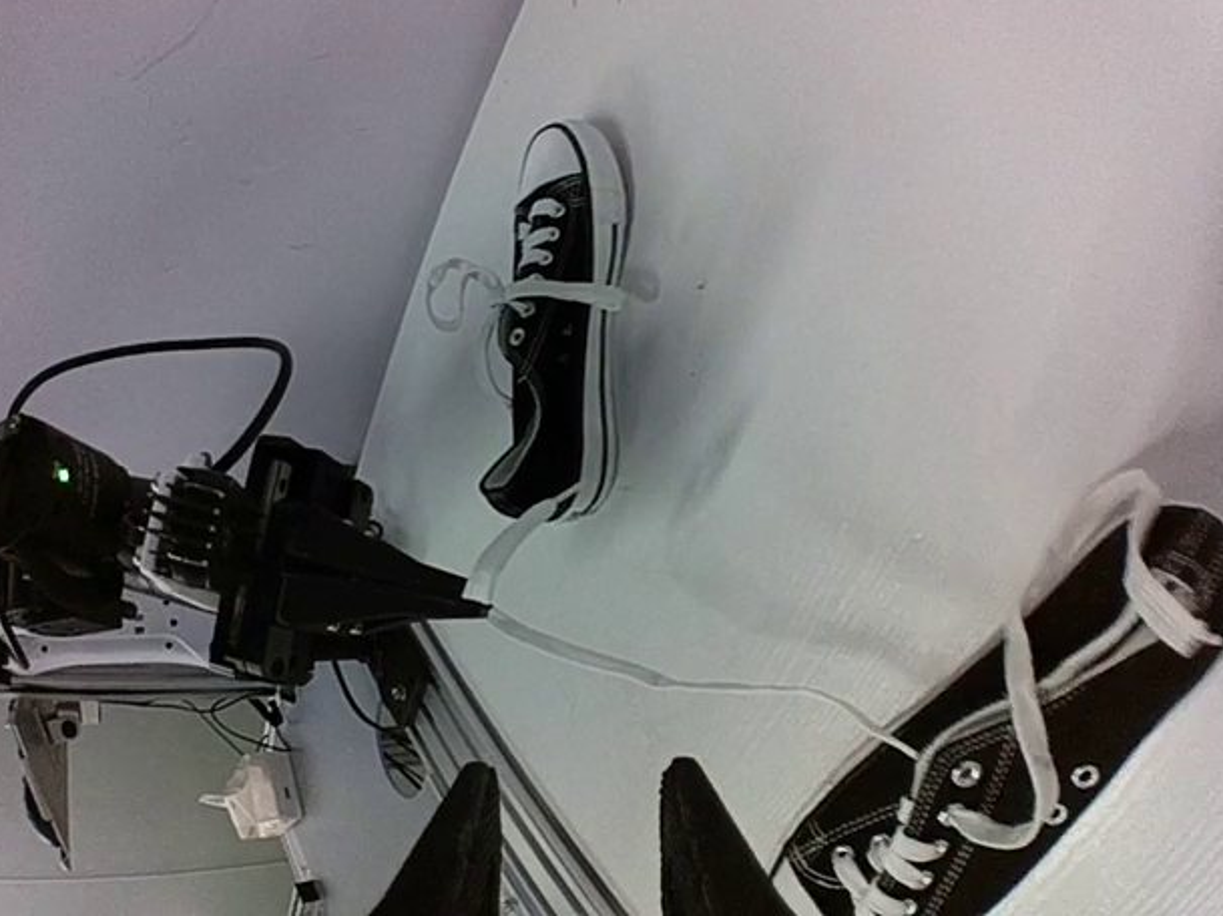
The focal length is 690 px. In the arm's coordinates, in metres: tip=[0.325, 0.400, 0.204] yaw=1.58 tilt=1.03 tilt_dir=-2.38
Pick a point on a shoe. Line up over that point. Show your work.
Shoe: at (938, 834)
Spot straight below the gripper: (991, 642)
Offset right in the picture ≈ -0.004 m
Offset up in the picture ≈ -0.061 m
Picture right, in the arm's axes = (cos(yaw), sin(yaw)) = (cos(1.58), sin(1.58)) = (-0.009, 1.000)
Picture up, in the arm's axes = (-sin(yaw), cos(yaw)) = (-1.000, -0.009)
Move = offset right * picture right + offset up * picture up = -0.004 * (-0.009, 1.000) + (-0.061) * (-1.000, -0.009) = (0.061, -0.003) m
Goal = tip + move = (0.325, 0.400) + (0.061, -0.003) = (0.386, 0.397) m
Distance to move = sqrt(0.061^2 + (-0.003)^2) = 0.061 m
Lined up before moving (within 0.02 m)? 0.061 >= 0.02, so no
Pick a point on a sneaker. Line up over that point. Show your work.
Sneaker: at (563, 294)
Spot straight below the gripper: (991, 642)
Offset right in the picture ≈ -0.191 m
Offset up in the picture ≈ 0.185 m
Picture right, in the arm's axes = (cos(yaw), sin(yaw)) = (cos(1.58), sin(1.58)) = (-0.009, 1.000)
Picture up, in the arm's axes = (-sin(yaw), cos(yaw)) = (-1.000, -0.009)
Move = offset right * picture right + offset up * picture up = -0.191 * (-0.009, 1.000) + 0.185 * (-1.000, -0.009) = (-0.183, -0.193) m
Goal = tip + move = (0.325, 0.400) + (-0.183, -0.193) = (0.142, 0.207) m
Distance to move = sqrt((-0.183)^2 + (-0.193)^2) = 0.266 m
Lined up before moving (within 0.02 m)? 0.266 >= 0.02, so no
